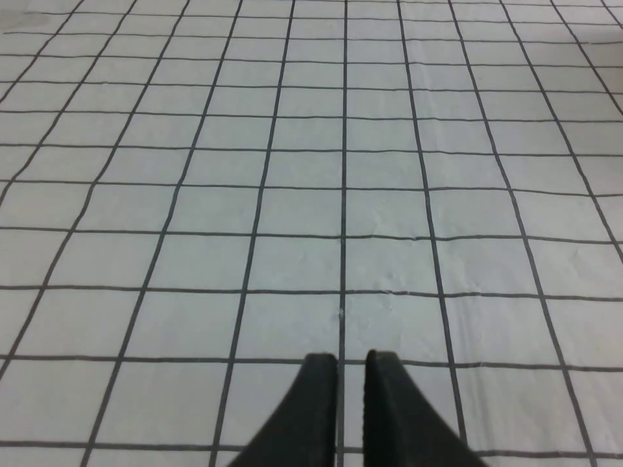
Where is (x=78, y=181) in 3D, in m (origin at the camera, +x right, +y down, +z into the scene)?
(-0.152, -0.034, 0.388)

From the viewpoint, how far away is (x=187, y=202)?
37.1cm

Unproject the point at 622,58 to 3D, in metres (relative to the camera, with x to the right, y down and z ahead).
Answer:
(0.266, -0.151, 0.500)

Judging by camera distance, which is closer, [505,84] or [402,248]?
[402,248]

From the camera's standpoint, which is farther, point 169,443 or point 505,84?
point 505,84

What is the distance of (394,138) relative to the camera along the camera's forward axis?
418 mm

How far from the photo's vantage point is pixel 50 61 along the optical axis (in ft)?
1.673

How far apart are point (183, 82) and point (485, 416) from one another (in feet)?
1.156

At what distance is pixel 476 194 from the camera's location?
0.370 meters

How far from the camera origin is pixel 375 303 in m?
0.306

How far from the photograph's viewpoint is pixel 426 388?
10.54 inches

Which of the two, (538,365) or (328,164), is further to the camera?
(328,164)

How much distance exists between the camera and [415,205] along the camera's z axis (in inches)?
14.32

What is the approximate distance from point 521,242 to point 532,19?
12.61 inches

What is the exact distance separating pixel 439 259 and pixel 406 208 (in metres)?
0.047

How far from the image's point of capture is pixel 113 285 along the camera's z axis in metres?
0.320

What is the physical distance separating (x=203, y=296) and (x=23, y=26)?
39.7 cm

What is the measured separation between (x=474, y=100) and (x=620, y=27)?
20.6 centimetres

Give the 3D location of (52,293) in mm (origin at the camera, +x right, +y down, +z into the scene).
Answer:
(-138, 32, 317)

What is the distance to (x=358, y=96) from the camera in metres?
0.462

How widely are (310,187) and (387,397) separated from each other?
0.955 feet

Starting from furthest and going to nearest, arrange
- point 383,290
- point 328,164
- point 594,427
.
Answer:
point 328,164
point 383,290
point 594,427

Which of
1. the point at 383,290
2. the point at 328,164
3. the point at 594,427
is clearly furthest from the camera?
the point at 328,164
